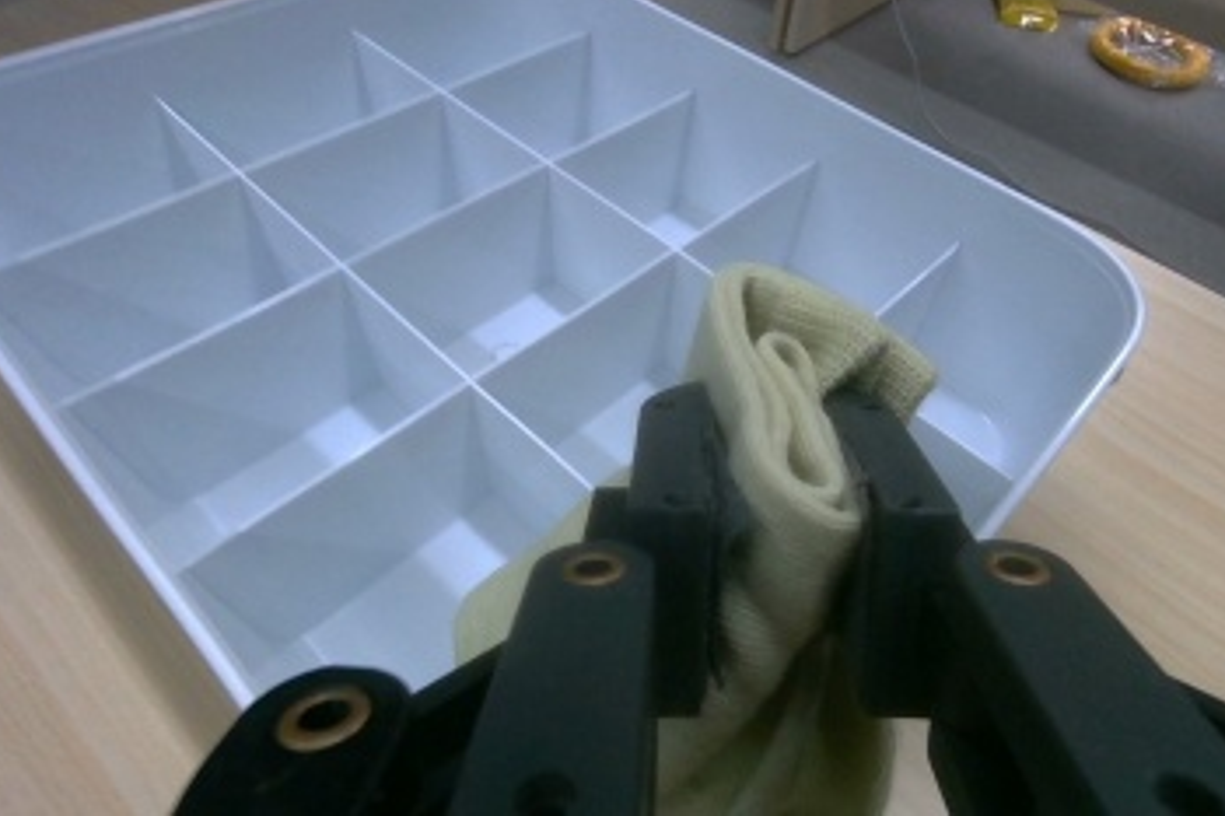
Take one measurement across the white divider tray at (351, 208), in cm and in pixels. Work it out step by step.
Real size: about 25.4 cm
Edges: (33, 418), (971, 172)
Size in the image = sqrt((971 - 33)^2 + (418 - 172)^2) = 970 px
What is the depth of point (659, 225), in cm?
32.8
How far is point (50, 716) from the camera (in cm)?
19.6
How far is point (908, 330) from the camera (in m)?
0.263
